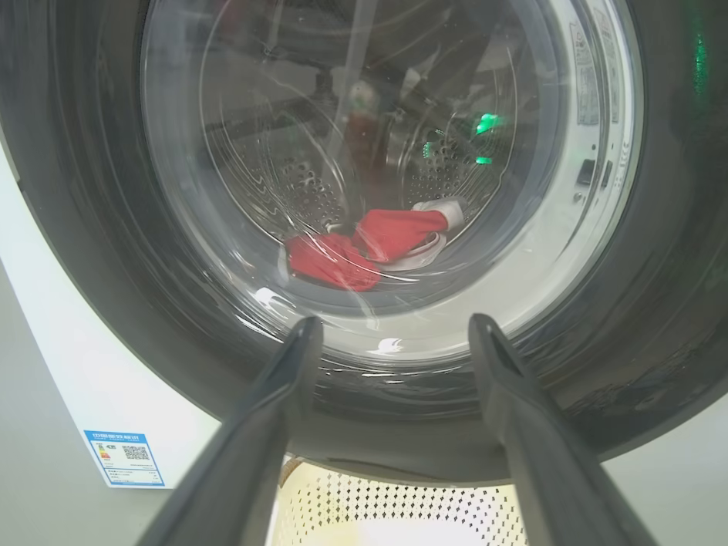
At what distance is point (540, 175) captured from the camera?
307 mm

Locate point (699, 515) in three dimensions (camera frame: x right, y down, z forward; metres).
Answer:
(0.479, 0.349, 0.480)

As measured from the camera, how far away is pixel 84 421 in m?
0.422

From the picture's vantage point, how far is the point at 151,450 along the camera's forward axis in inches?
17.65

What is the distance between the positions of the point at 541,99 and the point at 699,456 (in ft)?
2.204

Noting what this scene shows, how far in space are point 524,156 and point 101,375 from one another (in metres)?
0.447

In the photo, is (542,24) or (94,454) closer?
(542,24)

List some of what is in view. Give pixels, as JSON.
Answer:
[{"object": "washing machine door", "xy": [395, 136]}]

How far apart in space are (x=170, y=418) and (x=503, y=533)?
15.60 inches

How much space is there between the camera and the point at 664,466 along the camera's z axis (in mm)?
547

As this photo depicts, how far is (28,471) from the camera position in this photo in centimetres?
51.8

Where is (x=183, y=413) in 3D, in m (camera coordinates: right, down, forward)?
(-0.190, 0.150, 0.415)

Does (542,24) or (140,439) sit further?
(140,439)

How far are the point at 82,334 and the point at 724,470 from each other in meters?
0.898

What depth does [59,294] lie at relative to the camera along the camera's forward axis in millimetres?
336

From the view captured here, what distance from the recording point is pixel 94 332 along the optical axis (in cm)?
35.8

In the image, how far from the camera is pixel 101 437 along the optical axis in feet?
1.429
